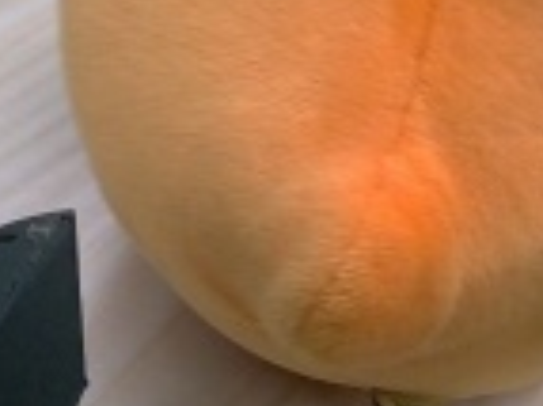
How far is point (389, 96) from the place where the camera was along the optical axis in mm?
100

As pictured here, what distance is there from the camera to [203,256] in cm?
9.1

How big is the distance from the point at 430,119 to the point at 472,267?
0.066 ft

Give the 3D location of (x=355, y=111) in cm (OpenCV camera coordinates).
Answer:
(0.9, -1.0, 9.1)

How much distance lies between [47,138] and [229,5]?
4.68 inches

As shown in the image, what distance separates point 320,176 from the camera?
85mm

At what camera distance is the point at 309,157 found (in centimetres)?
8.4

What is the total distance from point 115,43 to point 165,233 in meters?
0.02

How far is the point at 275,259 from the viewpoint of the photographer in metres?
0.09

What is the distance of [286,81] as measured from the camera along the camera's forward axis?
3.26 inches

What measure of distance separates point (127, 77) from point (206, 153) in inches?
0.50

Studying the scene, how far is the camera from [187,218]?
0.294 feet

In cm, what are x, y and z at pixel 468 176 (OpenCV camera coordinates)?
(2.5, -0.3, 10.3)

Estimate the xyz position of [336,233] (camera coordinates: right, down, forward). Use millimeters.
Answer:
(7, 3, 90)

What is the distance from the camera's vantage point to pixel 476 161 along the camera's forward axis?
10.3 cm

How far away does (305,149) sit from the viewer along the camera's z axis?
3.30 inches

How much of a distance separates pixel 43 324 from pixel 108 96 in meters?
0.03
